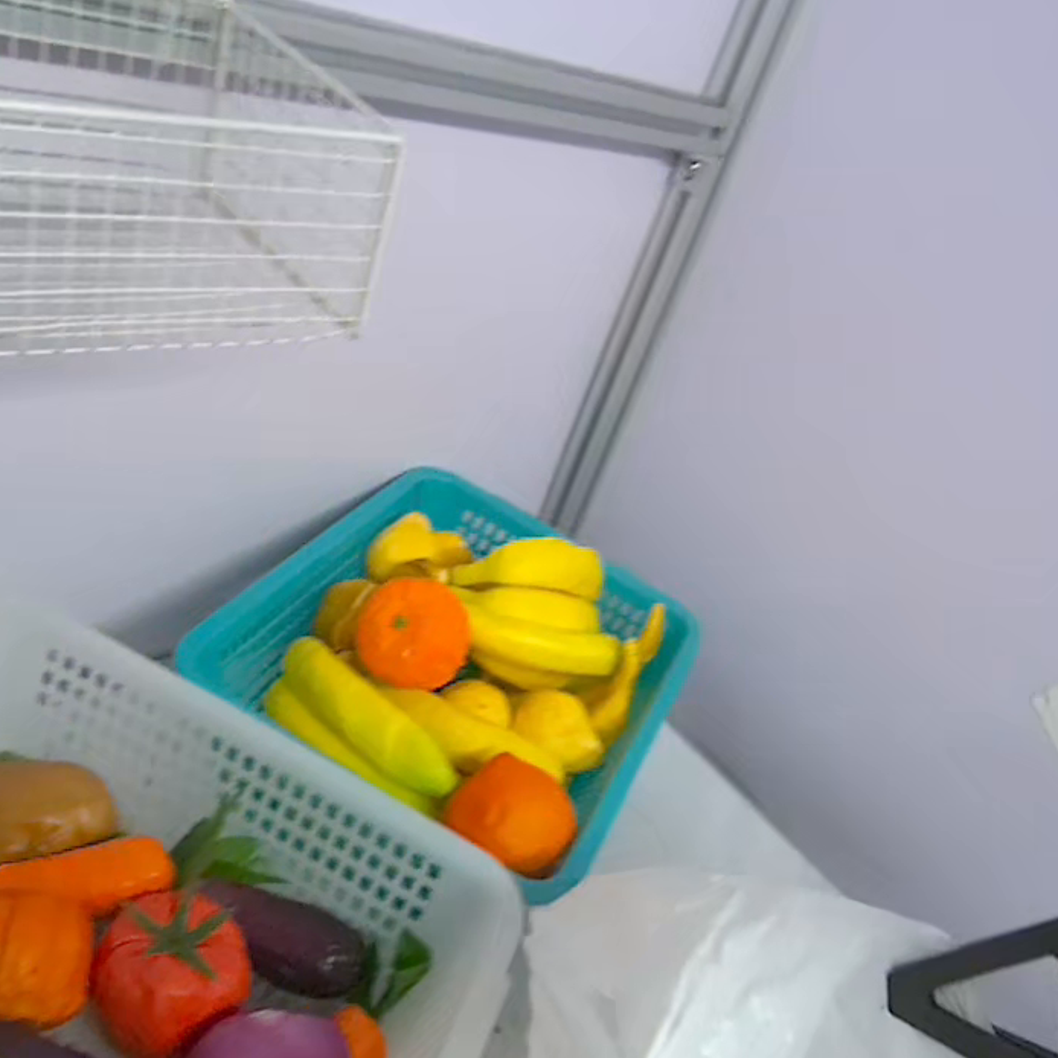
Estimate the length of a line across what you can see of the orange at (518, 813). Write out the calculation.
Actual span ≈ 6.8 cm
Edge pixels: (467, 779), (569, 848)
Span in the image = √((569 - 467)² + (848 - 779)²) = 123 px
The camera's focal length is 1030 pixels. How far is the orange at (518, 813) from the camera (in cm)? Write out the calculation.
Depth = focal length · actual span / span in the image = 1030 · 6.8 / 123 = 56.9 cm
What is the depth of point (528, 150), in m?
0.694
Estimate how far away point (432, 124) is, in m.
0.629
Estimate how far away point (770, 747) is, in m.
0.886
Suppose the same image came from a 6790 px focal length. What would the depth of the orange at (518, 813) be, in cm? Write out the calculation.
Depth = focal length · actual span / span in the image = 6790 · 6.8 / 123 = 375.4 cm
